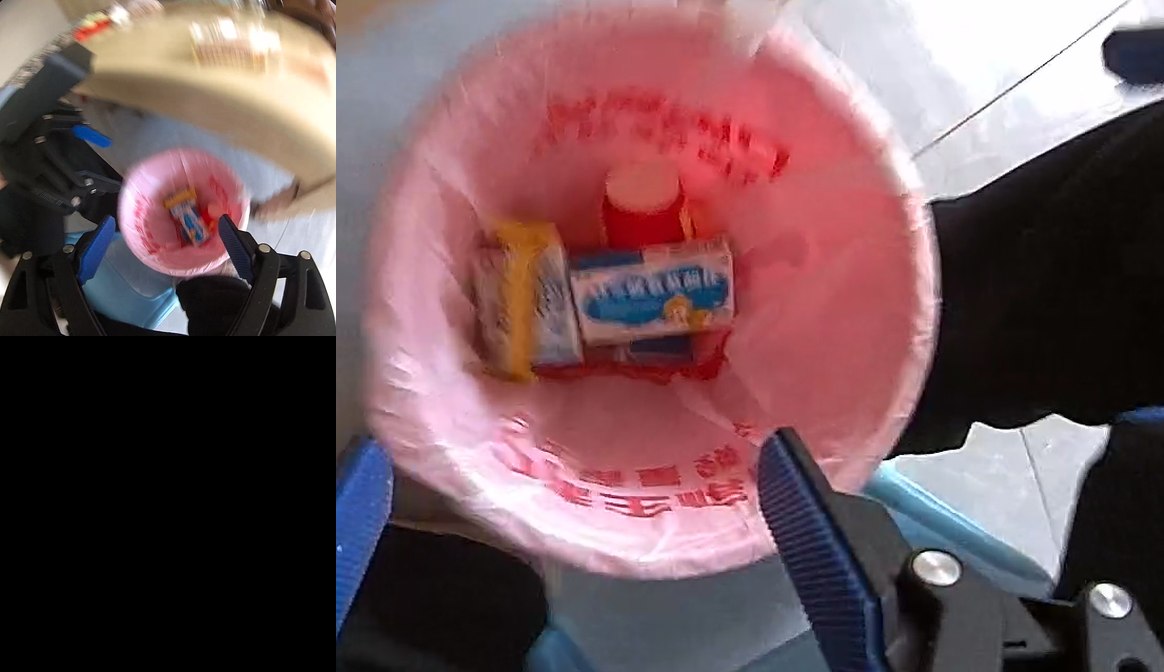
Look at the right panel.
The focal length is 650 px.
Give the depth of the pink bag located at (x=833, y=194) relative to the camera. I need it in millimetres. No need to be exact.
351 mm
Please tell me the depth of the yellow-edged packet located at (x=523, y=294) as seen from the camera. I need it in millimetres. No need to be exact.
403 mm
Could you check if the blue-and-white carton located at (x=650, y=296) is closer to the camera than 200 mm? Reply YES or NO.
NO
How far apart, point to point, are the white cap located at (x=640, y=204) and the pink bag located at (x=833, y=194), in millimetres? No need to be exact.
141 mm
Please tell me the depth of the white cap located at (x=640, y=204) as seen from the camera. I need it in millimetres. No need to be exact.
424 mm
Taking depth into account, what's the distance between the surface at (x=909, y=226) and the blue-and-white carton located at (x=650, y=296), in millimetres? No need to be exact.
198 mm
